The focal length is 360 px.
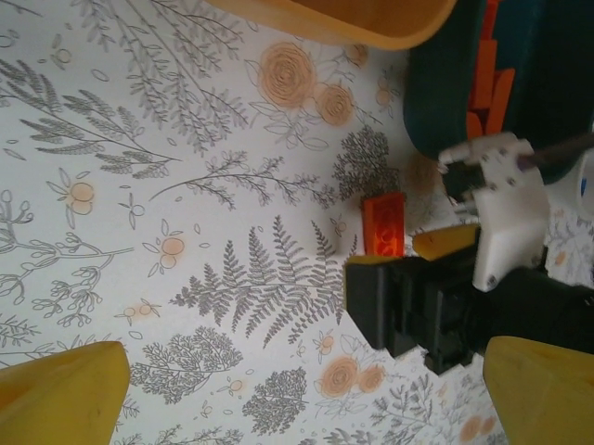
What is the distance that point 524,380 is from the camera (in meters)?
0.079

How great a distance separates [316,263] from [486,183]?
5.50 inches

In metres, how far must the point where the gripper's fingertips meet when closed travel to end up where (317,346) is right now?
0.218

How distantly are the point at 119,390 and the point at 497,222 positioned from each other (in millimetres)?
167

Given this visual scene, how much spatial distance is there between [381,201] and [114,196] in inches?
7.20

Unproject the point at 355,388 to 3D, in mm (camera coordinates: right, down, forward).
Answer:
(51, 154, 335)

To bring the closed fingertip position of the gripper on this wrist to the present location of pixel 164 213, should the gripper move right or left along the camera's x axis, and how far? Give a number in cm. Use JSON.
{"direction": "left", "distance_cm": 8.3}

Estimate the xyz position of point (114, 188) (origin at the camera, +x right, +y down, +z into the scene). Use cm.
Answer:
(-10.3, -1.9, 20.0)

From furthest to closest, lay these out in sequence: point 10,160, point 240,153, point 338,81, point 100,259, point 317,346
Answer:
point 317,346 > point 338,81 > point 240,153 > point 100,259 > point 10,160

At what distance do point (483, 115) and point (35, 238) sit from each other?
0.310 meters

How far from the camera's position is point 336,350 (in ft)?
1.021

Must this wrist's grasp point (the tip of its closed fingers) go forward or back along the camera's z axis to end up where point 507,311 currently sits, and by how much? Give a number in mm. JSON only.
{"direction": "forward", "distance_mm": 85}

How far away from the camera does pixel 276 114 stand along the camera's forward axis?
0.767 feet

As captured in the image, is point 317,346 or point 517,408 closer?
point 517,408

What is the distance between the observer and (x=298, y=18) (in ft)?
0.536

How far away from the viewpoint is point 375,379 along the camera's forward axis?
345 millimetres

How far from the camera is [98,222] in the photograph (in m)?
0.200

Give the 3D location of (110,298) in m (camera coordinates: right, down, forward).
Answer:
(-0.112, 0.045, 0.213)

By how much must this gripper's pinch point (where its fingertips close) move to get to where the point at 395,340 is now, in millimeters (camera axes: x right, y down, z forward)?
(55, 35, 120)

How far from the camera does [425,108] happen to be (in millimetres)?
247

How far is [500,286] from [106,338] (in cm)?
22.7

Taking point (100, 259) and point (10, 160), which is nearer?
point (10, 160)

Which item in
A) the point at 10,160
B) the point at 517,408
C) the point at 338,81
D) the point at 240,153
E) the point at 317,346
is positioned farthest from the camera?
the point at 317,346

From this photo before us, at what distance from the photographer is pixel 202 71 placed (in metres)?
0.207

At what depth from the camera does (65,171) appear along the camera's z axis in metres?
0.187

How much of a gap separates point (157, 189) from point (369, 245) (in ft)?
0.537

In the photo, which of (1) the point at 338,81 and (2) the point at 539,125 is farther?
(2) the point at 539,125
